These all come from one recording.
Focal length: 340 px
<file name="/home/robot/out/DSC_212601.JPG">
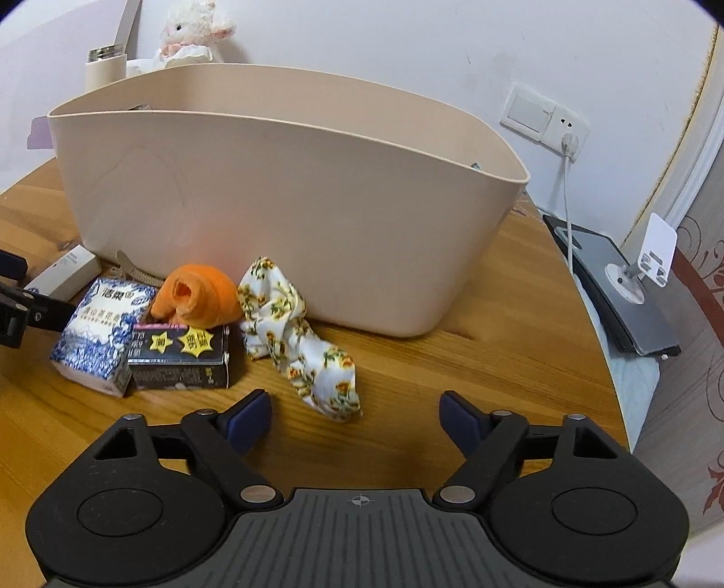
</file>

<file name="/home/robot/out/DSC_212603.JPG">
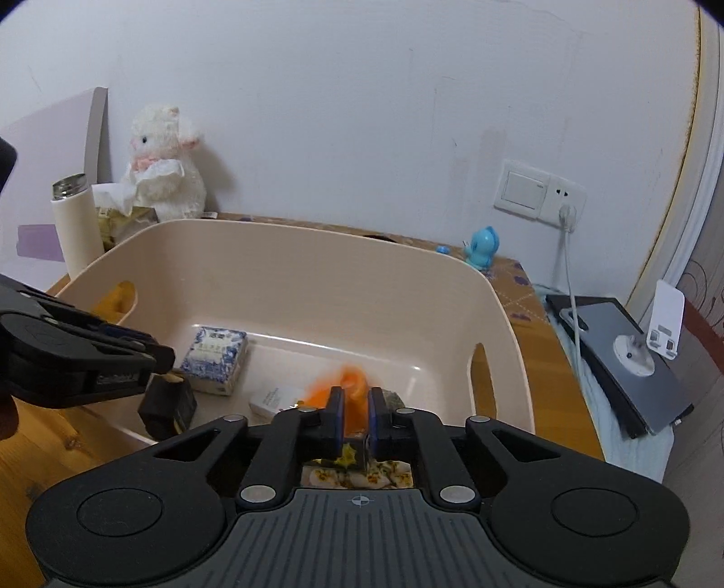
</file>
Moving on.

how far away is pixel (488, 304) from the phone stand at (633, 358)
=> ~42.5 cm.
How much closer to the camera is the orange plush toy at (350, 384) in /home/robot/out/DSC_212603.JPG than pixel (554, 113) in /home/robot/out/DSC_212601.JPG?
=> 32.1 cm.
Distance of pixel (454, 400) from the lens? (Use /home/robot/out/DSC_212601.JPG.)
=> ~12.5 cm.
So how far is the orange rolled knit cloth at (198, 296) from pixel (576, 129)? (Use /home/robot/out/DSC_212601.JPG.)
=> ~66.5 cm.
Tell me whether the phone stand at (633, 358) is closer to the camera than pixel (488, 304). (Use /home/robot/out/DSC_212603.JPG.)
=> No.
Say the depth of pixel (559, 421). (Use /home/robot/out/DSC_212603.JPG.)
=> ~28.3 cm.
